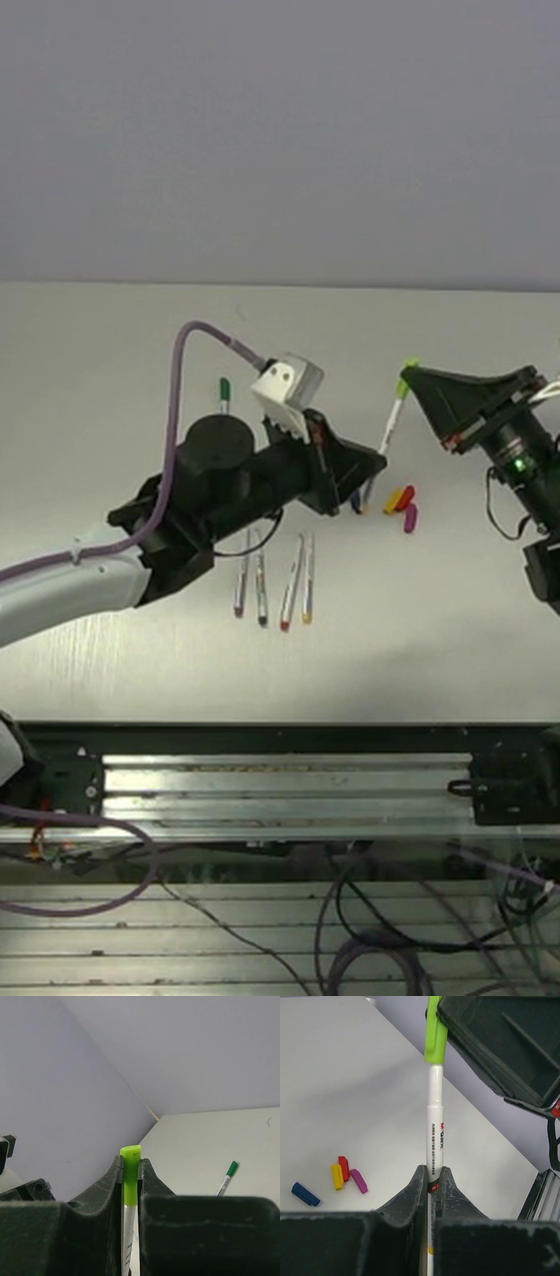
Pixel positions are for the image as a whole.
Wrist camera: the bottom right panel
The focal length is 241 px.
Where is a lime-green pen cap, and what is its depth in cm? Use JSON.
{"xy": [435, 1033], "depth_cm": 11.9}
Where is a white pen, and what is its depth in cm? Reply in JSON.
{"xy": [436, 1118], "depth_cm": 13.0}
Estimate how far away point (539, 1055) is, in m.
0.136
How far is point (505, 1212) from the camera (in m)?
0.510
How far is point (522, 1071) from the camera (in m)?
0.138
